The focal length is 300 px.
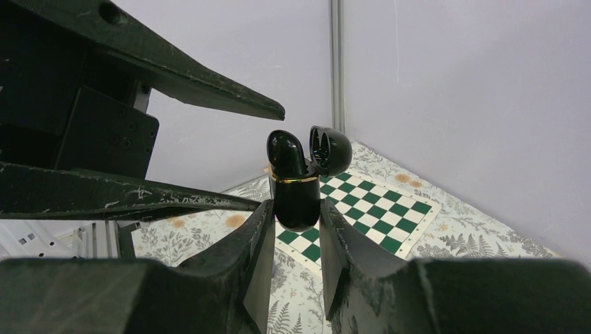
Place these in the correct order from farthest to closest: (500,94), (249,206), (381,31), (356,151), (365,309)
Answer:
(356,151), (381,31), (500,94), (249,206), (365,309)

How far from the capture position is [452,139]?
0.687 m

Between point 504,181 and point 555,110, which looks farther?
point 504,181

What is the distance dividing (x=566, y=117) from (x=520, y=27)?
0.549 ft

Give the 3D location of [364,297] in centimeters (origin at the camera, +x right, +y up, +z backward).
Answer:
(1.0, -2.0, -4.7)

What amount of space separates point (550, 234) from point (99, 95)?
745 mm

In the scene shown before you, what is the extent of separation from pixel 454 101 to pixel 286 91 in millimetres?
450

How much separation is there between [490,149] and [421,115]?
0.176 m

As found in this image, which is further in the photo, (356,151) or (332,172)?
(356,151)

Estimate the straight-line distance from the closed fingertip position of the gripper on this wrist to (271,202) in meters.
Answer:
0.016

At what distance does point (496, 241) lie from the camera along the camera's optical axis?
0.608 meters

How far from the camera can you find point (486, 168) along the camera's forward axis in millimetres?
640

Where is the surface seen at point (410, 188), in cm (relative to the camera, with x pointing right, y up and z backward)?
(28.9, -4.6, -77.3)

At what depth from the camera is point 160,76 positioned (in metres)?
0.127

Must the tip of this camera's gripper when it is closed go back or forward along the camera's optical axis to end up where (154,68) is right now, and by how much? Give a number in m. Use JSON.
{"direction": "back", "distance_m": 0.027}

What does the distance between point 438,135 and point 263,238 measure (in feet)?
2.347

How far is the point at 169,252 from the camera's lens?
65.9 cm

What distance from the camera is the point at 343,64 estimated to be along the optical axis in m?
0.916

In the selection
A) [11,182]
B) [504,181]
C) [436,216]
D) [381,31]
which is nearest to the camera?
[11,182]

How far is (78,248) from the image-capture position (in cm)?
69.3

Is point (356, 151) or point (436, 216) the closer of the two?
point (436, 216)

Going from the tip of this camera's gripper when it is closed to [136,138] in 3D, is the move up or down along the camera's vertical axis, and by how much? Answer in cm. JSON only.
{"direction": "up", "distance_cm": 3.5}

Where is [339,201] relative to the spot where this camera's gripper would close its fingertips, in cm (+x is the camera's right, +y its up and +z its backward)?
(10.4, -5.9, -60.5)

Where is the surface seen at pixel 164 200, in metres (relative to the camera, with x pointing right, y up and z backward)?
(-0.056, -0.013, -0.125)

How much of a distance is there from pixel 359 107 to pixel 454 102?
1.057 ft

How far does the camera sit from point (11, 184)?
0.330 ft

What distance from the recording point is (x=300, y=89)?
90.8 cm
